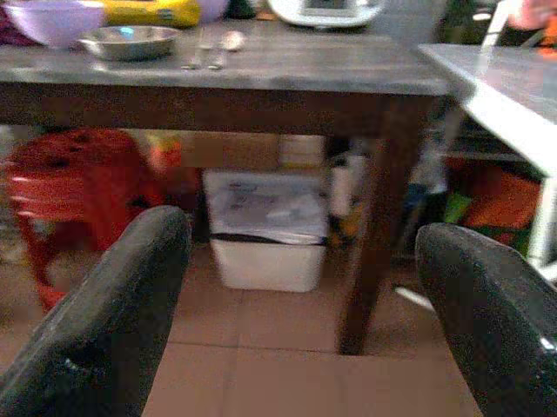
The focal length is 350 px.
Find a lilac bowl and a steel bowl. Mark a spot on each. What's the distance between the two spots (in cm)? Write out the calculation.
Lilac bowl: pixel (55, 23), depth: about 55.6 cm
Steel bowl: pixel (137, 43), depth: about 51.4 cm
Offset across the image: about 15.6 cm
Depth offset = 55.6 - 51.4 = 4.2 cm
Straight-line distance = sqrt(offset across the image^2 + depth offset^2) = sqrt(15.6^2 + 4.2^2) = 16.2 cm
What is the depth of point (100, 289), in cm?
6.3
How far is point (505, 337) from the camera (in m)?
0.065
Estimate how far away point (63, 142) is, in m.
0.891
